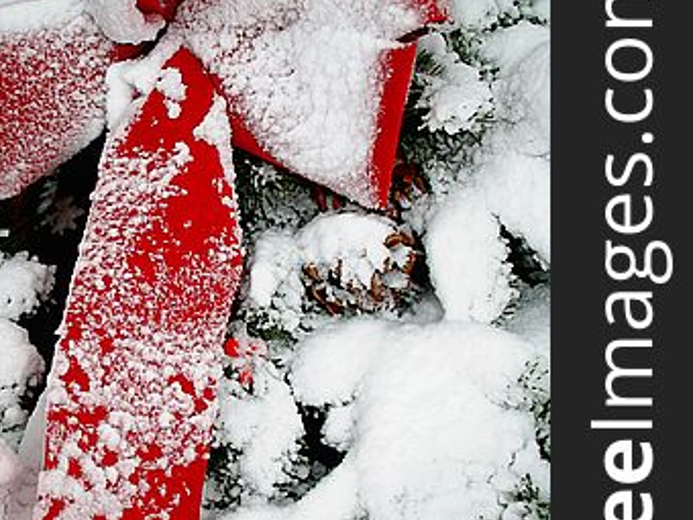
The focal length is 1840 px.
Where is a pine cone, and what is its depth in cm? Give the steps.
Location: (376, 286)
Opposite edges: (312, 298), (416, 262)
Span in pixels = √((416 - 312)² + (298 - 262)²) = 110 px
Physical span ≈ 5.1 cm
Distance = focal length · physical span / span in pixels = 1840 · 5.1 / 110 = 85.3 cm
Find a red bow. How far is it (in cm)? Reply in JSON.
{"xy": [166, 211], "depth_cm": 78.3}
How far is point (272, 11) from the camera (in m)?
0.81
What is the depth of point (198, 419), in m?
0.75
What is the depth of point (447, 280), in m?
0.84
